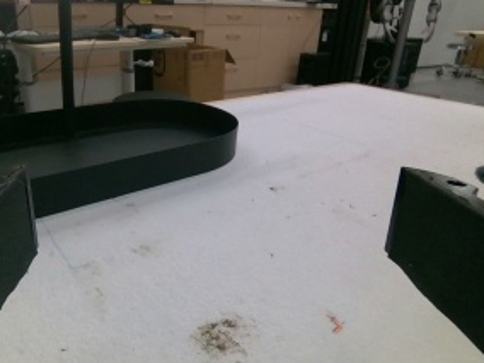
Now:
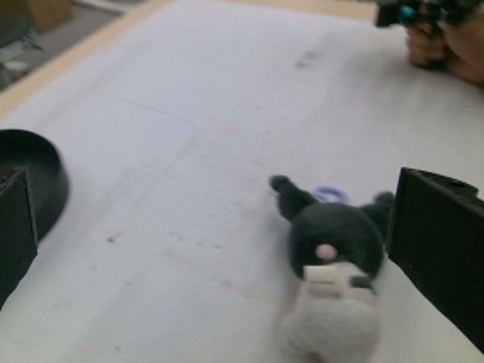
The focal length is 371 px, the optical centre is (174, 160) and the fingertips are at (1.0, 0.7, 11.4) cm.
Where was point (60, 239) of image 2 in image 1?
[221, 176]
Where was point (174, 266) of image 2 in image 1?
[343, 220]
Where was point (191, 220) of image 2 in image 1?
[364, 198]
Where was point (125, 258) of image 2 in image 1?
[287, 202]
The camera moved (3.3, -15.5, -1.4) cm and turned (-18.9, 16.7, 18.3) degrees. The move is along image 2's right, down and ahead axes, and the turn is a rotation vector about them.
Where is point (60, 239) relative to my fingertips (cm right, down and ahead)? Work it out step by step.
In image 1: (221, 176)
Lens distortion: small
Without the rotation = (221, 176) rotated by (18.9, -16.7, -18.3) degrees = (95, 53)
Disparity in y = 53 - 239 = -186 px
Pixels from centre = 53 - 160 = -107 px
Depth = (focal length * move down - pixels from centre * move ahead) / disparity = (371 * (-15.5) - (-107) * (-1.4)) / (-186) = (-5750.5 - 149.8) / (-186) = -5900.3 / (-186) = 31.7 cm
Right of the camera = (x - centre x) * depth / focal length = (60 - 174) * 31.7 / 371 = -9.7 cm
Down from the camera = (y - centre y) * depth / focal length = (239 - 160) * 31.7 / 371 = 6.8 cm
From the fingertips = (right, down, depth) - fingertips = (-9.7, 6.8, 31.7) - (1.0, 0.7, 11.4) = (-10.7, 6.1, 20.3) cm
If I closed now, would that point be between the fingertips? no
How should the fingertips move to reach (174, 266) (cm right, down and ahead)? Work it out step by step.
In image 1: (343, 220)
Lens distortion: small
Without the rotation = (343, 220) rotated by (18.9, -16.7, -18.3) degrees = (218, 62)
Disparity in y = 62 - 266 = -204 px
Pixels from centre = 62 - 160 = -98 px
Depth = (focal length * move down - pixels from centre * move ahead) / disparity = (371 * (-15.5) - (-98) * (-1.4)) / (-204) = (-5750.5 - 137.2) / (-204) = -5887.7 / (-204) = 28.9 cm
Right of the camera = (x - centre x) * depth / focal length = (174 - 174) * 28.9 / 371 = 0.0 cm
Down from the camera = (y - centre y) * depth / focal length = (266 - 160) * 28.9 / 371 = 8.3 cm
From the fingertips = (right, down, depth) - fingertips = (0.0, 8.3, 28.9) - (1.0, 0.7, 11.4) = (-1.0, 7.6, 17.5) cm
If I closed now, would that point be between the fingertips? no
